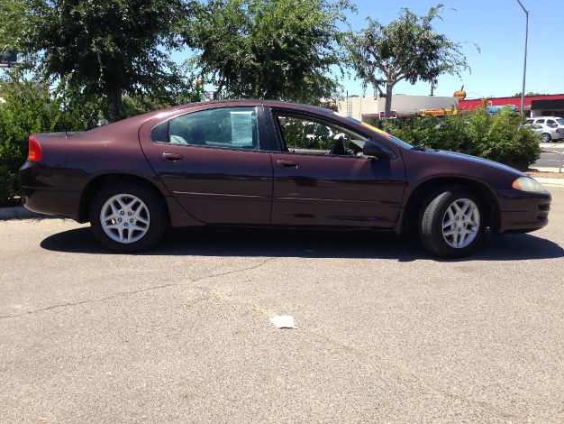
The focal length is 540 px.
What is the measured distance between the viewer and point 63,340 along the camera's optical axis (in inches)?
135

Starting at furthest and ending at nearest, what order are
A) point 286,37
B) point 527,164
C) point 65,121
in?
1. point 527,164
2. point 286,37
3. point 65,121

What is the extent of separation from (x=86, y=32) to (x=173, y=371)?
7.08m

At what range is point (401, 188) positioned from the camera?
5.31m

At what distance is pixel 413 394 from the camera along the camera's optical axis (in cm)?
284

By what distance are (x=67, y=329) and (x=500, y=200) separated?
4.17 m

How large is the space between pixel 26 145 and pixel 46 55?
2.32 m

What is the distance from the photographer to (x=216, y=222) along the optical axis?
5409 millimetres

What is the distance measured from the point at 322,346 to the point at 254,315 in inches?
26.7

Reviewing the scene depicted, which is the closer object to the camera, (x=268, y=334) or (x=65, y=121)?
(x=268, y=334)

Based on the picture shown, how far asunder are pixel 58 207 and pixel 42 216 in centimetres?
223

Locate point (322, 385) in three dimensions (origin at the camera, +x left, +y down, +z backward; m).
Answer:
(-0.22, 0.94, -2.92)

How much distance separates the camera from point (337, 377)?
300 centimetres

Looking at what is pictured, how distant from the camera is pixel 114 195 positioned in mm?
5290

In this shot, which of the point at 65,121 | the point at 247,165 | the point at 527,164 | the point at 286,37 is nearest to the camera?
the point at 247,165

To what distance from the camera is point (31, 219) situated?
23.7 feet

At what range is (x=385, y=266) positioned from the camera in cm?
517

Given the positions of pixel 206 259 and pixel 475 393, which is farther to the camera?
pixel 206 259

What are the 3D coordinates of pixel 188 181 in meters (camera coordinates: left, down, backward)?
(0.92, -0.30, -5.29)

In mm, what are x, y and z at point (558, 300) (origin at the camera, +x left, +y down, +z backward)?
(-2209, 710, -4285)

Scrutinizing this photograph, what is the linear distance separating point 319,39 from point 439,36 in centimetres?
1617

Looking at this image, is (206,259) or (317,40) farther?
(317,40)

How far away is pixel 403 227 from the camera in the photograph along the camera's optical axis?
216 inches
